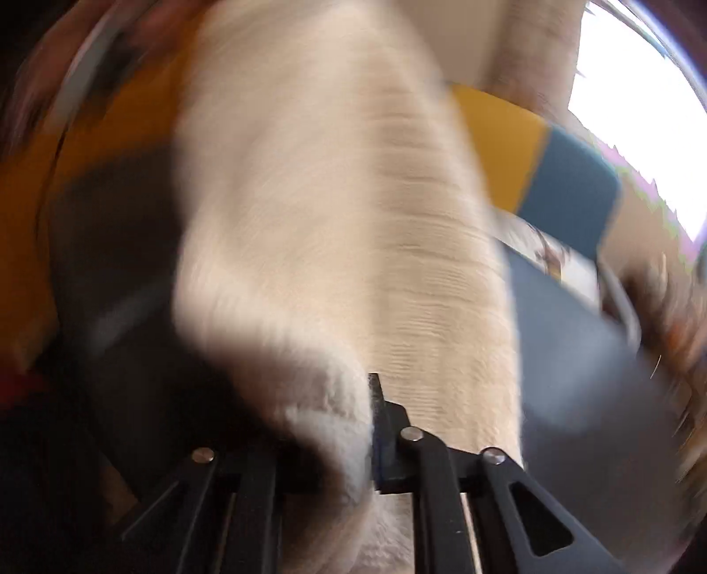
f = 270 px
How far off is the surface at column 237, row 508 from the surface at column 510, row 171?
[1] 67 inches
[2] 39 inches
[2] 39 inches

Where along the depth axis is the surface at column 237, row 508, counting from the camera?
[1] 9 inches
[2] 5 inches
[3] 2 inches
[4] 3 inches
[3] 2 inches

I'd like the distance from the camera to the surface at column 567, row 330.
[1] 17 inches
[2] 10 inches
[2] 10 inches

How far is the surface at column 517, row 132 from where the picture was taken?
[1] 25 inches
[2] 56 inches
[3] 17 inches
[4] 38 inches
[1] 25 inches

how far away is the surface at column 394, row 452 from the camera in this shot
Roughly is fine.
3 inches

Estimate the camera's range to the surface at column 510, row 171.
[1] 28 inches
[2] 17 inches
[1] 28 inches

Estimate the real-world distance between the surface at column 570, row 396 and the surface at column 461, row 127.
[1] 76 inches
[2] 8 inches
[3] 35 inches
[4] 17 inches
[3] 35 inches

